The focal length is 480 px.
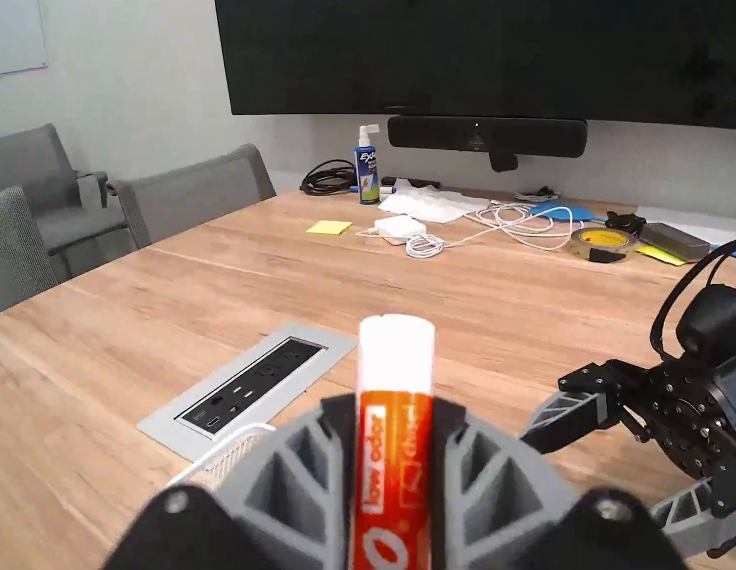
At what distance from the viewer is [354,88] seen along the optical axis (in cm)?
118.3

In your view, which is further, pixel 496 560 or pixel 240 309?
pixel 240 309

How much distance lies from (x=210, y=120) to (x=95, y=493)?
1502mm

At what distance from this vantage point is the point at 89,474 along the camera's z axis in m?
0.43

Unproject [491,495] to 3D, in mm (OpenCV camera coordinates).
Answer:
(22, 37, 82)

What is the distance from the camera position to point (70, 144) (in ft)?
7.49

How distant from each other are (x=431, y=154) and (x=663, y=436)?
1.10 metres

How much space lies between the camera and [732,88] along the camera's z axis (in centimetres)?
74.5

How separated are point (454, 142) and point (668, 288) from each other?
0.58m

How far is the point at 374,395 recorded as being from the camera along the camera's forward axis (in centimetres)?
10.7

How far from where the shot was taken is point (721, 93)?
760 mm

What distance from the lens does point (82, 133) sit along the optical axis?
7.144 ft

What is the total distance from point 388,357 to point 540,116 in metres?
1.00

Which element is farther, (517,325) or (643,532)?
(517,325)

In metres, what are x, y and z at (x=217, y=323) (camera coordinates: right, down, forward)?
(-0.215, 0.054, 0.689)

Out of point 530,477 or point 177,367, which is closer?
point 530,477

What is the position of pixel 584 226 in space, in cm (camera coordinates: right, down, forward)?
(44.0, -11.9, 93.9)

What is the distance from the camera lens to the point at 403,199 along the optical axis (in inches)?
45.87

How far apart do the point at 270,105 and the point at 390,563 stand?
1405mm

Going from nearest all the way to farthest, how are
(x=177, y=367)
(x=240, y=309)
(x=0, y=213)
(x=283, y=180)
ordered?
(x=177, y=367)
(x=240, y=309)
(x=0, y=213)
(x=283, y=180)

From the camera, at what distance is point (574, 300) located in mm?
671

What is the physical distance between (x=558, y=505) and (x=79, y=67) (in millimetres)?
2525

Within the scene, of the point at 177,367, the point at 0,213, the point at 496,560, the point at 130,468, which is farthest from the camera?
the point at 0,213
